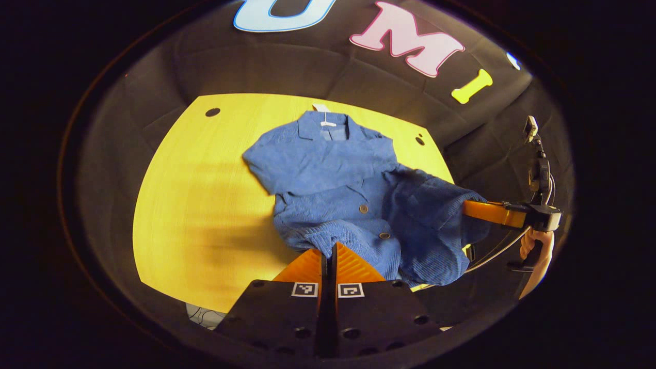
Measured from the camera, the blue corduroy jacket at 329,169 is 41 cm away.
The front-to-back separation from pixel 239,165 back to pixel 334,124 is 15 cm.
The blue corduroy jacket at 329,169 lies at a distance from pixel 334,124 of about 22 cm.
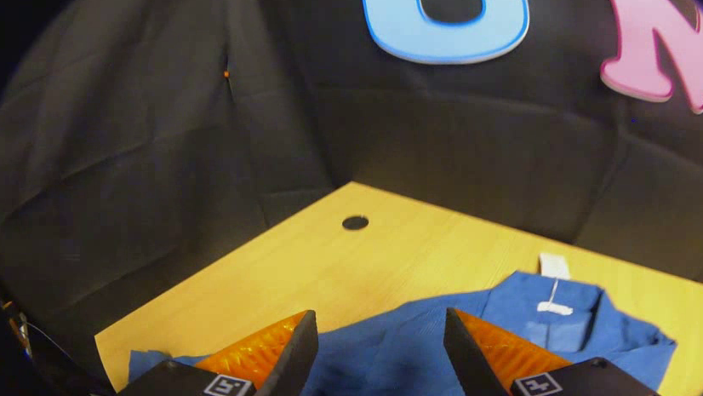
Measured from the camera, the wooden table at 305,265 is 43 cm away.
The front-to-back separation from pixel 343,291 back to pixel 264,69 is 21 cm.
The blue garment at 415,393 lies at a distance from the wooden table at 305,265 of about 29 cm.
